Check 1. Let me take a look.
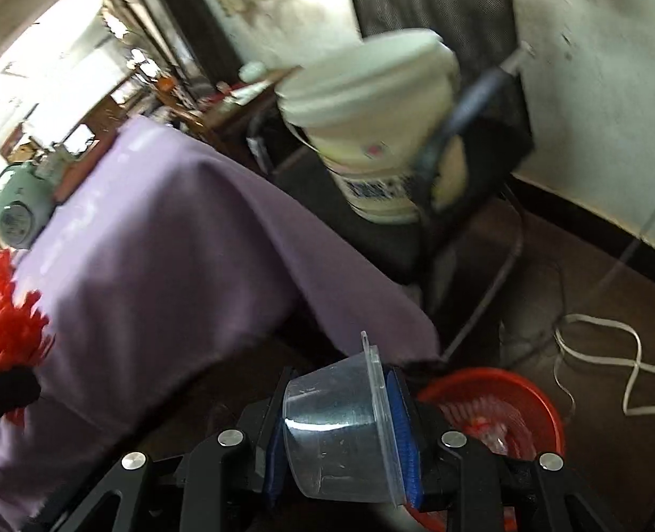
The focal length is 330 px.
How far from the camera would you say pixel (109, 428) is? 0.194 metres
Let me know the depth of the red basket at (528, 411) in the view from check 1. 0.327 metres
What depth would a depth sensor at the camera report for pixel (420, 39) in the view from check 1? 0.373 metres
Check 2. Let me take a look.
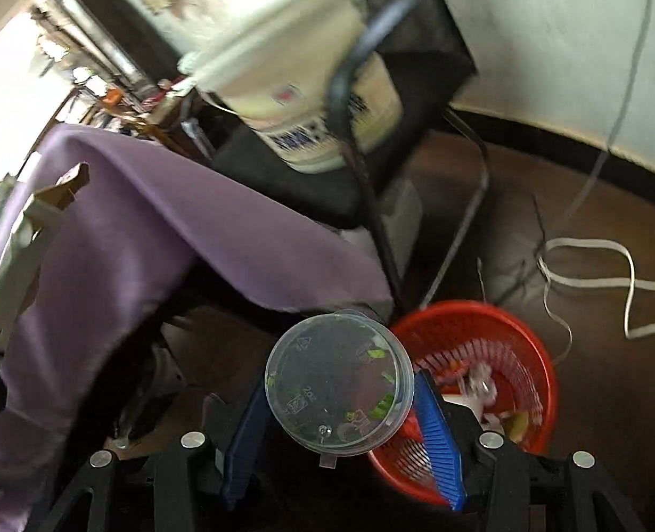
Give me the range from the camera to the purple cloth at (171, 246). 0.211 metres
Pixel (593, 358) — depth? 0.508 metres
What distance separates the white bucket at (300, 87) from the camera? 0.365 metres
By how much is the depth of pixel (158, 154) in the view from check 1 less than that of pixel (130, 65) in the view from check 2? 1.154 metres
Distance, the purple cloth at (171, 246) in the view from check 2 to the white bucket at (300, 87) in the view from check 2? 0.269 metres
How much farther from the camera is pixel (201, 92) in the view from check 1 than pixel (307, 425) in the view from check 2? 1.721 metres
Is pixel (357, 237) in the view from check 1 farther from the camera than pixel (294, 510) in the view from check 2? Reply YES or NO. NO
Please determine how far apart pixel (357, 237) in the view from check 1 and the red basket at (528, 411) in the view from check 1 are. 0.373 metres
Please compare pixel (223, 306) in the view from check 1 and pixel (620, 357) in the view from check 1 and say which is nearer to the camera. pixel (223, 306) in the view from check 1
